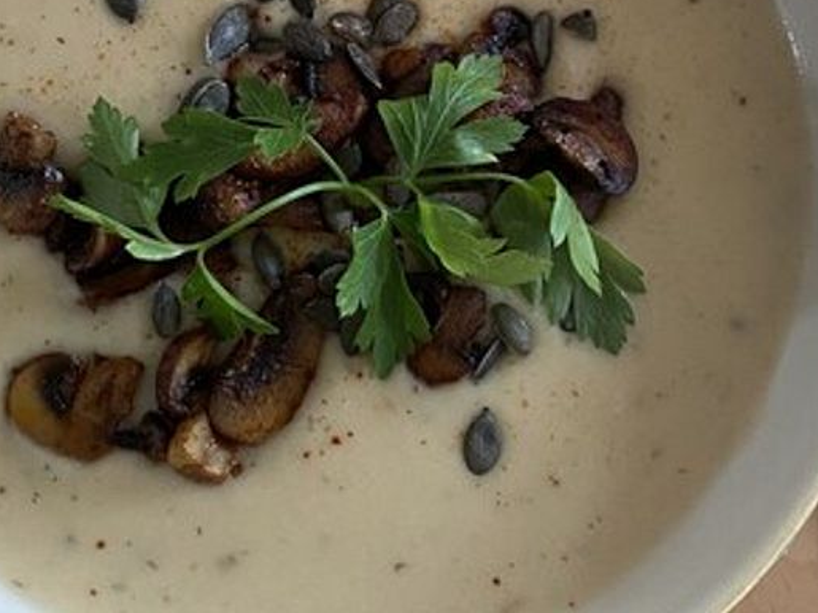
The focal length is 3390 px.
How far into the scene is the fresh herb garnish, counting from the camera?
Around 52 centimetres.
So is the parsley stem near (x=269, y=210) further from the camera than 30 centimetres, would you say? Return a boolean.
True
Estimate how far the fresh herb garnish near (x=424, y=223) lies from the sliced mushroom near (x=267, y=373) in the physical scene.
Around 3 centimetres.
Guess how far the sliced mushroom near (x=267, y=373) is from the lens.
Around 52 centimetres.
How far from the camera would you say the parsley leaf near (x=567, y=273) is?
Around 52 centimetres.
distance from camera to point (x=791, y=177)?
Around 54 centimetres.
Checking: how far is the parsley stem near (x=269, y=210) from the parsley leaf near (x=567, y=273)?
Around 5 centimetres.
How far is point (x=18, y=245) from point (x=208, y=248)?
Around 3 centimetres.
